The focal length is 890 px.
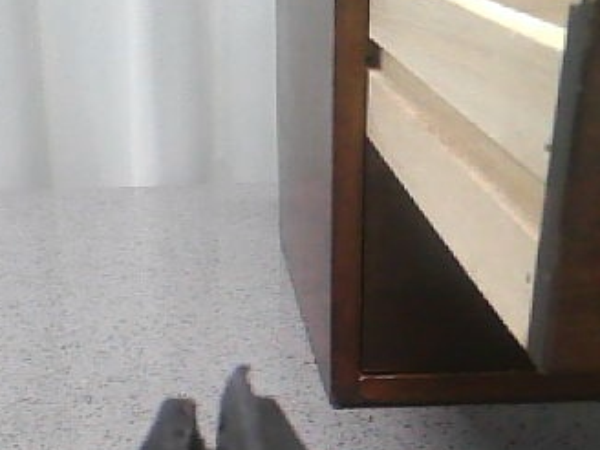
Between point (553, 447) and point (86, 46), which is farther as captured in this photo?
point (86, 46)

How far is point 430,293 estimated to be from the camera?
368 mm

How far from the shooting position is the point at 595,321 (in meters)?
0.17

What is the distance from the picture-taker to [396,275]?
1.196 ft

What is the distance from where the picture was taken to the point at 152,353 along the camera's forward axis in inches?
17.20

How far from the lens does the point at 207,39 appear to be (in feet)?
2.56

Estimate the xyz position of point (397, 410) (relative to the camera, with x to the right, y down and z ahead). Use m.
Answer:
(0.041, 0.078, 0.377)

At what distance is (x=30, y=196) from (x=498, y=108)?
63.8cm

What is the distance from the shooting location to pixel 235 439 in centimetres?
10.8

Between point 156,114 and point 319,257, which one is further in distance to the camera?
point 156,114

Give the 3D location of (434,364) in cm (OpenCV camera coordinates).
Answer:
(5.5, 5.8, 37.6)

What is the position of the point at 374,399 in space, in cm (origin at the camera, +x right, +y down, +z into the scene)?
(3.1, 7.3, 37.7)

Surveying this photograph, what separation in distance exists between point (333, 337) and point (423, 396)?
0.150 feet

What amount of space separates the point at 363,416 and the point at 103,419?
4.27 inches

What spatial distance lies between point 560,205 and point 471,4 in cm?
8.2

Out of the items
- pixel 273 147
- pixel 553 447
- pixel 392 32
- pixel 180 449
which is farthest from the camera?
pixel 273 147

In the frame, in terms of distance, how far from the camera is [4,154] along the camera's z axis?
0.78 meters

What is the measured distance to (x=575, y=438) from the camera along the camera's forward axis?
0.36 meters

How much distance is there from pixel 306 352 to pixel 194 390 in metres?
0.07

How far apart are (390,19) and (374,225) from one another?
0.09 metres

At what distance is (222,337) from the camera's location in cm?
45.7

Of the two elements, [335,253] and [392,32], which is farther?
[335,253]

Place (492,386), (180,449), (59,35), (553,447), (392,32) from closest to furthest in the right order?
1. (180,449)
2. (392,32)
3. (553,447)
4. (492,386)
5. (59,35)
